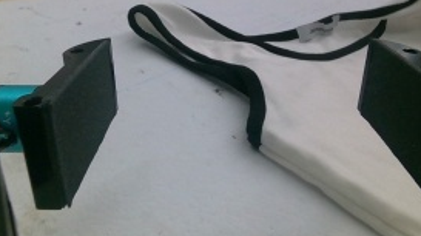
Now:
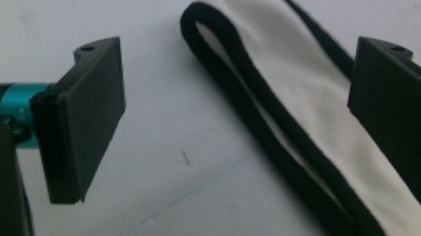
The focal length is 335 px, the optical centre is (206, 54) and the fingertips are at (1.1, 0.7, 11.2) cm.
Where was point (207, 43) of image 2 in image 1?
[146, 28]
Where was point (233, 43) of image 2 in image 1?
[159, 25]
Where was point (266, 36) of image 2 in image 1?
[177, 22]
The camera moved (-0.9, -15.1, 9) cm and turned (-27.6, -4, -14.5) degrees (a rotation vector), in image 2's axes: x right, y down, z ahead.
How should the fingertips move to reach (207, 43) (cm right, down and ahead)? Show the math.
In image 1: (146, 28)
Lens distortion: small
With the camera's turn undone = (146, 28) rotated by (27.6, 4, 14.5) degrees = (194, -168)
Shift in y = -168 - 43 = -211 px
Pixels from centre = -168 - 54 = -222 px
Depth = (focal length * move down - pixels from centre * move ahead) / shift = (335 * (-15.1) - (-222) * 9) / (-211) = (-5058.5 - (-1998)) / (-211) = -3060.5 / (-211) = 14.5 cm
Right of the camera = (x - centre x) * depth / focal length = (207 - 206) * 14.5 / 335 = 0.0 cm
Down from the camera = (y - centre y) * depth / focal length = (43 - 54) * 14.5 / 335 = -0.5 cm
From the fingertips = (right, down, depth) - fingertips = (0.0, -0.5, 14.5) - (1.1, 0.7, 11.2) = (-1.1, -1.2, 3.3) cm
Would the fingertips close on that exact spot? no
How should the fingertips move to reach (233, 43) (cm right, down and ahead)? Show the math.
In image 1: (159, 25)
Lens distortion: small
With the camera's turn undone = (159, 25) rotated by (27.6, 4, 14.5) degrees = (210, -168)
Shift in y = -168 - 43 = -211 px
Pixels from centre = -168 - 54 = -222 px
Depth = (focal length * move down - pixels from centre * move ahead) / shift = (335 * (-15.1) - (-222) * 9) / (-211) = (-5058.5 - (-1998)) / (-211) = -3060.5 / (-211) = 14.5 cm
Right of the camera = (x - centre x) * depth / focal length = (233 - 206) * 14.5 / 335 = 1.2 cm
Down from the camera = (y - centre y) * depth / focal length = (43 - 54) * 14.5 / 335 = -0.5 cm
From the fingertips = (right, down, depth) - fingertips = (1.2, -0.5, 14.5) - (1.1, 0.7, 11.2) = (0.1, -1.2, 3.3) cm
Would the fingertips close on that exact spot? no
